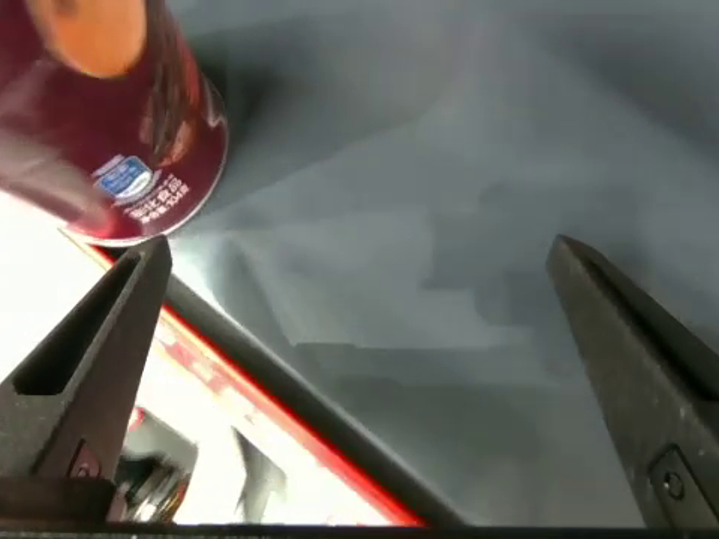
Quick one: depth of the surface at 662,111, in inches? 6.7 inches, roughly.
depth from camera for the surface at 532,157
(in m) 0.164 metres, roughly.
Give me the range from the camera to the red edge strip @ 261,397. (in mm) Around 146 millimetres.
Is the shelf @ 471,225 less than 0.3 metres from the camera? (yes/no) yes
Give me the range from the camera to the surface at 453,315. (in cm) It's roughly 15.1 centimetres from the lens.
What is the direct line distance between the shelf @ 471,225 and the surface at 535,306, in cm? roughly 3.1 centimetres
